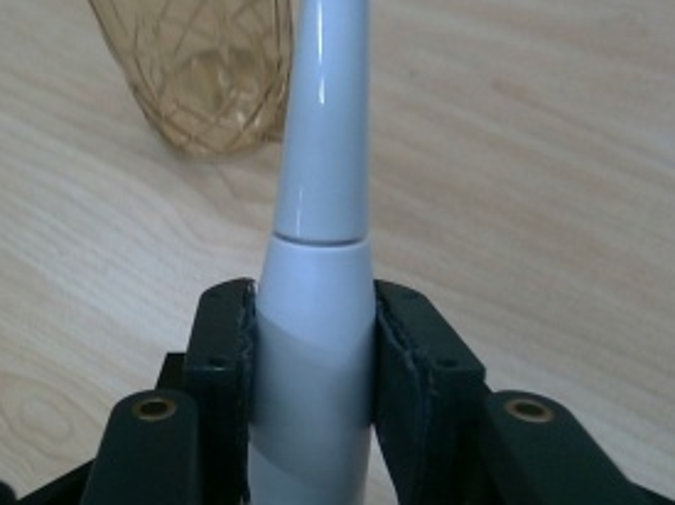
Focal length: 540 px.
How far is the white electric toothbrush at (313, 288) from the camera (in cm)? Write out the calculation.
Physical size ≈ 1.9 cm
Edges: (259, 286), (372, 292)
Size in the image = sqrt((372 - 259)^2 + (292 - 286)^2) = 113 px
Distance = focal length * physical size / size in the image = 540 * 1.9 / 113 = 9.1 cm
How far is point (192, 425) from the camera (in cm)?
6.8
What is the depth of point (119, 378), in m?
0.208
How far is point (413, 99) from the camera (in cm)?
24.3
